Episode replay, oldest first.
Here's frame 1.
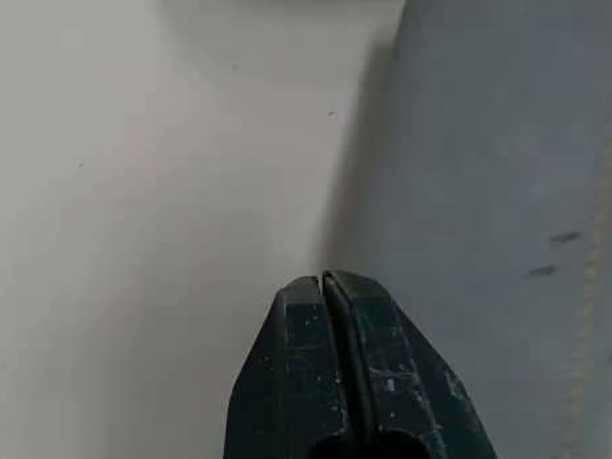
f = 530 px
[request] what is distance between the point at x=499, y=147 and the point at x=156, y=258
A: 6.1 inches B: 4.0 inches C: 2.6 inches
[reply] B
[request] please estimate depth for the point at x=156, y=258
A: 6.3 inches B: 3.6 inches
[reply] A
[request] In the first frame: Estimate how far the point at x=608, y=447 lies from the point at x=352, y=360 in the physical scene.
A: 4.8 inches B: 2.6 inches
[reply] B
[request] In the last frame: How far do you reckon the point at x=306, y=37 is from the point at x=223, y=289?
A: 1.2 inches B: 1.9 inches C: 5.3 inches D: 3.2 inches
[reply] D
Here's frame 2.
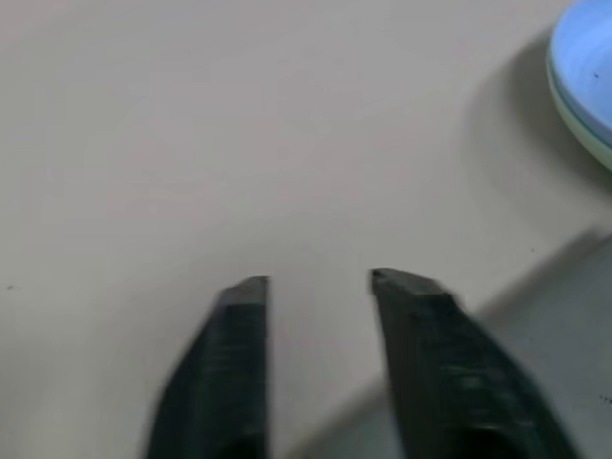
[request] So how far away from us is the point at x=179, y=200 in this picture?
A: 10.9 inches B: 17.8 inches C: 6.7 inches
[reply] A
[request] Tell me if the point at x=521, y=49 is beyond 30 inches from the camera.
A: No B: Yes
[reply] A
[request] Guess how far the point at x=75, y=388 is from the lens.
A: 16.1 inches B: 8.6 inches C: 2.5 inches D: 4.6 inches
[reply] B
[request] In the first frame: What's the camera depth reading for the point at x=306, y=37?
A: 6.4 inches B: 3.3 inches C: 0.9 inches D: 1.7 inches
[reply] A
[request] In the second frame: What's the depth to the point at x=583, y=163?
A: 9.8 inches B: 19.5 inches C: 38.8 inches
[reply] A
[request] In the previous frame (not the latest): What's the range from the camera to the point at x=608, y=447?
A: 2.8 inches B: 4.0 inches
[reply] B
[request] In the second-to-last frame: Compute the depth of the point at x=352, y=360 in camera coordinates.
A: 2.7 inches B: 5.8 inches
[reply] A
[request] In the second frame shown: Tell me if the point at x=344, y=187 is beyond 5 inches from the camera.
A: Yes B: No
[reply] A
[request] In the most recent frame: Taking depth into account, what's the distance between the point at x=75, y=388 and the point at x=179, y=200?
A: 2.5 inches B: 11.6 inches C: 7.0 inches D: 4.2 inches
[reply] D
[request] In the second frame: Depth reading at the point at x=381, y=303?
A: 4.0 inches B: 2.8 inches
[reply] A
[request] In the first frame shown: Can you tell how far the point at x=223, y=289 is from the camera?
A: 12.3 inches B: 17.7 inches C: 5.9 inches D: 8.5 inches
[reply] C
